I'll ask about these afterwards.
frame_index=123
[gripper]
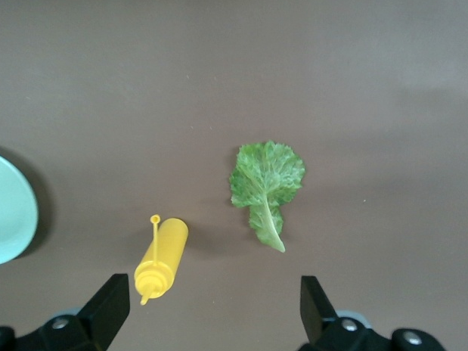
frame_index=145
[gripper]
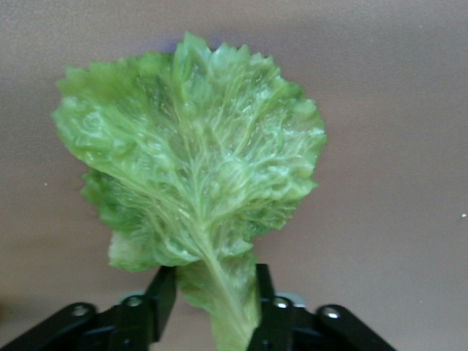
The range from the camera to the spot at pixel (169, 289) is 15 centimeters.
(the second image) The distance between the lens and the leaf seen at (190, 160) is 12 centimeters.
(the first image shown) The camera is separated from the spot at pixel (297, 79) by 43 centimeters.
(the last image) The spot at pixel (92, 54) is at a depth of 12 centimeters.
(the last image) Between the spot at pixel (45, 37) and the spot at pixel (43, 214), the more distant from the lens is the spot at pixel (43, 214).
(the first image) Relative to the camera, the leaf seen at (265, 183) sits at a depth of 45 centimeters.
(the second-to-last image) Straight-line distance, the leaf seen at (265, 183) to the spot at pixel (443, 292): 40 centimeters.
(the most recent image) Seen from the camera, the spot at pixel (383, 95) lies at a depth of 14 centimeters.
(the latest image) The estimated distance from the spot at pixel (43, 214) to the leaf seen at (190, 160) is 9 centimeters.
